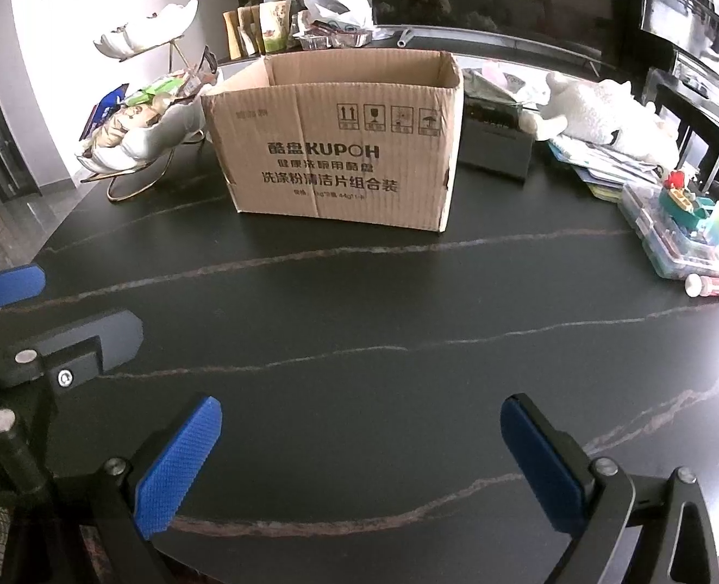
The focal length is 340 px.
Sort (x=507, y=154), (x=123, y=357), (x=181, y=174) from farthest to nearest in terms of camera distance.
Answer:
1. (x=181, y=174)
2. (x=507, y=154)
3. (x=123, y=357)

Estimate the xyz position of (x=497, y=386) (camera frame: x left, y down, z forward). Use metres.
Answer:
(-0.103, 0.070, 0.226)

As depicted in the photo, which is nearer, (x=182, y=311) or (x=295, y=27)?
(x=182, y=311)

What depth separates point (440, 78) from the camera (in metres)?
0.310

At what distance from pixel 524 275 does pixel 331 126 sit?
0.723ft

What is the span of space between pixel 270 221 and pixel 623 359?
1.260 ft

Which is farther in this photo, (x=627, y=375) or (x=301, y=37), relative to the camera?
(x=301, y=37)

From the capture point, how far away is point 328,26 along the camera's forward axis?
3.822ft

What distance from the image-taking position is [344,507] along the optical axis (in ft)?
0.601

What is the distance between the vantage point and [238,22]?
1.098 meters

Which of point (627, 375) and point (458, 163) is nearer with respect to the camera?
point (627, 375)

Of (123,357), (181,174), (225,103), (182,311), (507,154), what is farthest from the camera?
(181,174)

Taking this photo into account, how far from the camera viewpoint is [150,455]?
68 mm

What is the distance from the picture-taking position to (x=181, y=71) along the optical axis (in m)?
0.438

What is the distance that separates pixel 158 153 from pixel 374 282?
0.373 meters

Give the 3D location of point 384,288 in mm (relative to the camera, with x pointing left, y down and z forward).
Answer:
(-22, -3, 290)

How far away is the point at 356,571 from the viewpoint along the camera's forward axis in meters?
0.155

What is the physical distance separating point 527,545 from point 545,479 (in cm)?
15.2

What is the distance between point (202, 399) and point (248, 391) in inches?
5.72

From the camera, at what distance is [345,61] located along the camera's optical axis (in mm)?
323

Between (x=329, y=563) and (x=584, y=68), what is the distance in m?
1.921

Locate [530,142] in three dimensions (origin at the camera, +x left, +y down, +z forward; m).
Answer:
(-0.231, -0.204, 0.377)

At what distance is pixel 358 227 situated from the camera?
339 millimetres
